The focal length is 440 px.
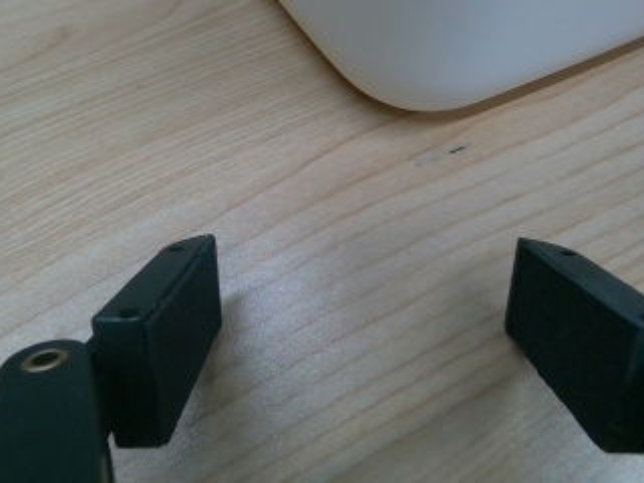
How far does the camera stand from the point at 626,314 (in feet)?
0.200

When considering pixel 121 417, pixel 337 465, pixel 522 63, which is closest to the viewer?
pixel 121 417

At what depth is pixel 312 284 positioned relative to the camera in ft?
0.366

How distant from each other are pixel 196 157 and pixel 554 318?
10.2cm

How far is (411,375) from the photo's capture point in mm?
101

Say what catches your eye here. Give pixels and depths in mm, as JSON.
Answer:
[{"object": "bin", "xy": [457, 51], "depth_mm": 113}]

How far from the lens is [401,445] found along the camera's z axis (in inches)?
3.69

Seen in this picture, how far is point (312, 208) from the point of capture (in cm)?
12.2

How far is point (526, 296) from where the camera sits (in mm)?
86

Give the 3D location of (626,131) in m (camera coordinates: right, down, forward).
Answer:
(0.097, -0.035, 0.137)

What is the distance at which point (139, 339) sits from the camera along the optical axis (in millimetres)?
64

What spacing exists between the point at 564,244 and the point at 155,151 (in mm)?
120

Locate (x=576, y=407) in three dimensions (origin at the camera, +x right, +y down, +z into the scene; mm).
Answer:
(42, 28, 72)

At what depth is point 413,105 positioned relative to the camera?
12.8 cm

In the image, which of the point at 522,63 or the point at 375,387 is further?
the point at 522,63

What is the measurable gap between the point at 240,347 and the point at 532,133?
0.358 ft

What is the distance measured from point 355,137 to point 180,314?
0.083 meters

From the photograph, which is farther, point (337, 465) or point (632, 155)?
point (632, 155)
